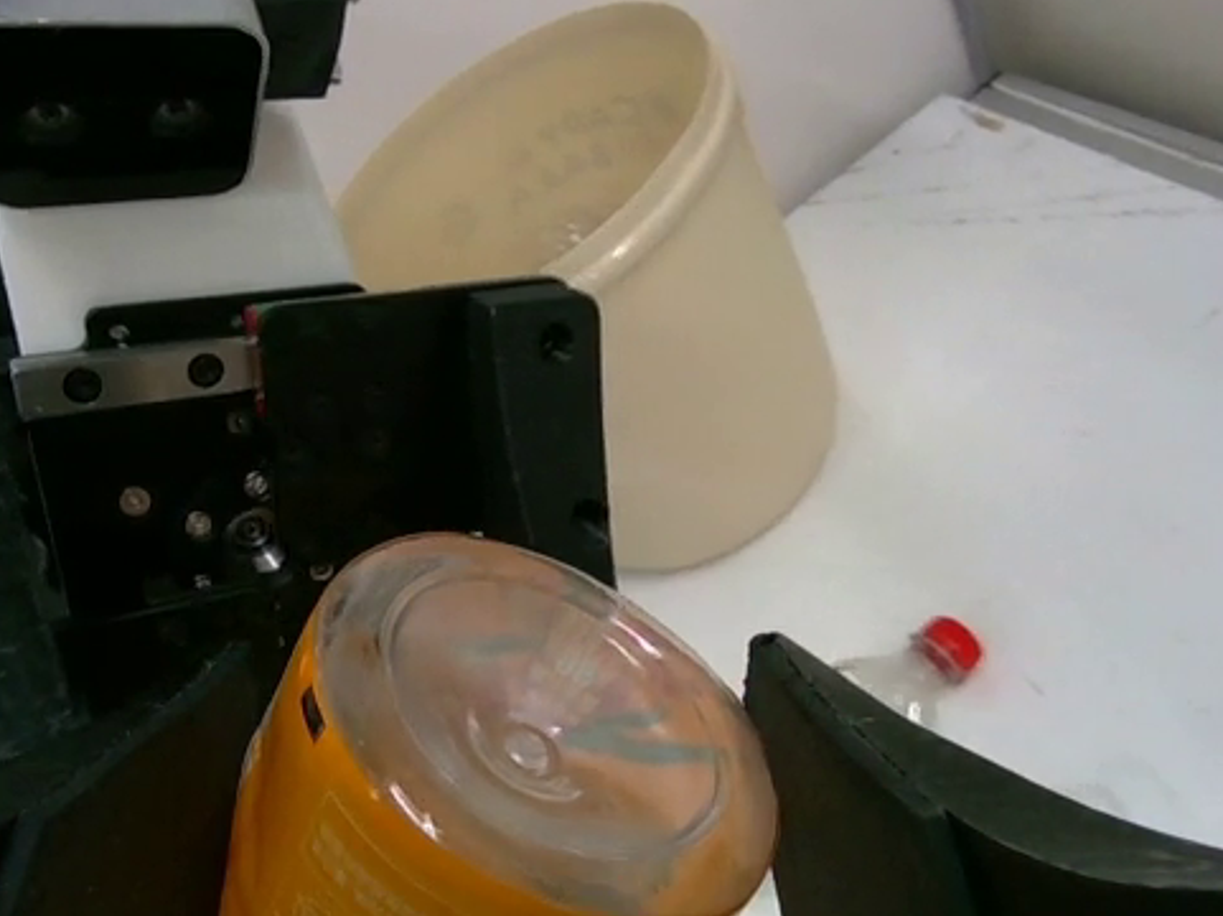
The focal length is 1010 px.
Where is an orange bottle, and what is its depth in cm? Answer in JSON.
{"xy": [504, 802], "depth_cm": 10.8}
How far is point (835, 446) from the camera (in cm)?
59.9
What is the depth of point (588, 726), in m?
0.12
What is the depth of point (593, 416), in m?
0.19
